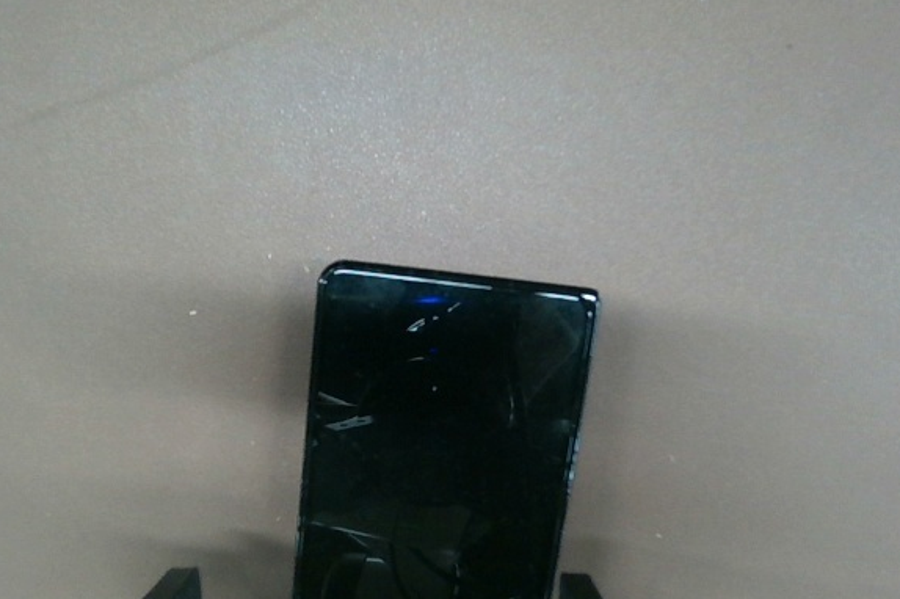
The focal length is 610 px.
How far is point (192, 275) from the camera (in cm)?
16.2
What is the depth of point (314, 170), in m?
0.156
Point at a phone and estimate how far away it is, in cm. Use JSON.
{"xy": [447, 375], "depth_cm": 15.2}
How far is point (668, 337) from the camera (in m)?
0.162
